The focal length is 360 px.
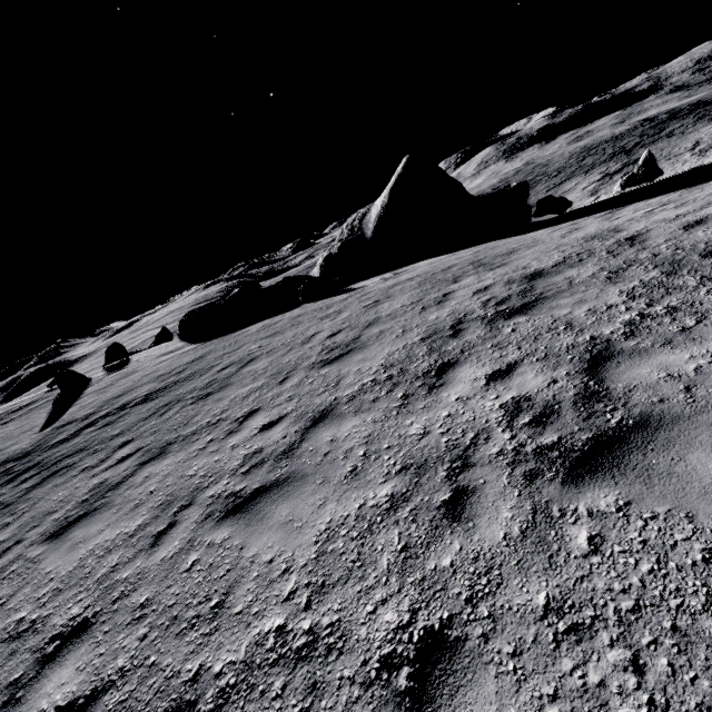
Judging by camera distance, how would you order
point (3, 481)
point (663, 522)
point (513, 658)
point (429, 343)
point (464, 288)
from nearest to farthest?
point (513, 658) → point (663, 522) → point (429, 343) → point (464, 288) → point (3, 481)

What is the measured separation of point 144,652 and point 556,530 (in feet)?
12.9

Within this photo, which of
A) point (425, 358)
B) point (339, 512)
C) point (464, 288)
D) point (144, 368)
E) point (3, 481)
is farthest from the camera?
point (144, 368)

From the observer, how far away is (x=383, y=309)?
10.5 m

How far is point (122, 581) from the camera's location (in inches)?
174

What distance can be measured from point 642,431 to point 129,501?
24.5 ft

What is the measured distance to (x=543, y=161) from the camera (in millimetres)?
63812

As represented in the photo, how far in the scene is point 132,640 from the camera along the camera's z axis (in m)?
3.56

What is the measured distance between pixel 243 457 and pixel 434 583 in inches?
157

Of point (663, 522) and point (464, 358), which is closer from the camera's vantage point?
point (663, 522)

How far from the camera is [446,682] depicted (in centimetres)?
226

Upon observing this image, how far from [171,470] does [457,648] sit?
5.93 m

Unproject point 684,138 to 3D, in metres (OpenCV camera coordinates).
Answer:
(37.95, -25.11, 41.09)

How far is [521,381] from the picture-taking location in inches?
187

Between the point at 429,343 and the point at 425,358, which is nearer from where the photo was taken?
the point at 425,358

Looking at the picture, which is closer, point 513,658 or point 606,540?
point 513,658

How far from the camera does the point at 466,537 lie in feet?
10.1

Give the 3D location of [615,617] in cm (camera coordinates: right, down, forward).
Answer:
(160, 162, 220)

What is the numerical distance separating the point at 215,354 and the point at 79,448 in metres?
5.44

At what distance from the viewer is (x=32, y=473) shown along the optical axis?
10.0 m

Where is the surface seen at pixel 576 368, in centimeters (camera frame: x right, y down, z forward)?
(279, 16, 449)

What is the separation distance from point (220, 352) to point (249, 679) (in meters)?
12.7

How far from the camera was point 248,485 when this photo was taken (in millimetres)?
5141
